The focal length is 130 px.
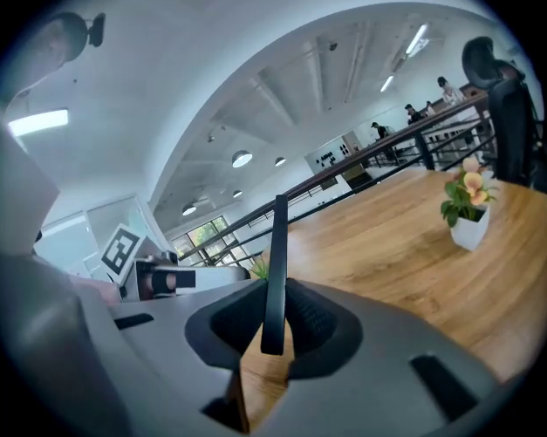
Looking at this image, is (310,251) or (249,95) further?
(249,95)

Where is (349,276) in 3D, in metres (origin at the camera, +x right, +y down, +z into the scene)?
(0.174, 0.134, 0.265)

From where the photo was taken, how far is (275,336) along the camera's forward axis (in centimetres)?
8.0

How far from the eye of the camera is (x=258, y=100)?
104.18 inches

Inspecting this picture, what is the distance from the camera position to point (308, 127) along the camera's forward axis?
186.29 inches

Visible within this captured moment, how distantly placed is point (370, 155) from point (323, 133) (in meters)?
5.423

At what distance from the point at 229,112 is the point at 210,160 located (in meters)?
1.700

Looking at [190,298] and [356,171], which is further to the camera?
[356,171]

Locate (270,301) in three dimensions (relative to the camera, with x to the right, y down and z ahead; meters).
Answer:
(-0.002, 0.068, 0.098)

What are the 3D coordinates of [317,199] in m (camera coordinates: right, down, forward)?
(1.969, -0.848, 5.609)

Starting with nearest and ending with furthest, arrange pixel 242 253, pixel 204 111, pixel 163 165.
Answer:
pixel 204 111 < pixel 163 165 < pixel 242 253

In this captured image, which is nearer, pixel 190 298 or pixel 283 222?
pixel 190 298

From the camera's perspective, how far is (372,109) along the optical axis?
3635 mm

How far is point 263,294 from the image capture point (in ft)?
0.324

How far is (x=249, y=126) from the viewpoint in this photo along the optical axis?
350.1cm

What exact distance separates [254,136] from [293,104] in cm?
171.0

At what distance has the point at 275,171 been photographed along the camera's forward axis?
19.920 feet

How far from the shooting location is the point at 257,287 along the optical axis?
0.095 meters

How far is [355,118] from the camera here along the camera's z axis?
4089 millimetres

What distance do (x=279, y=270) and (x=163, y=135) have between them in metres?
2.146

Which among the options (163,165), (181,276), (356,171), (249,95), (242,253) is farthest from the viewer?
(242,253)

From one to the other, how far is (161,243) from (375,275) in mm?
2594

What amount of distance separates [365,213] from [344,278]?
33.5 cm
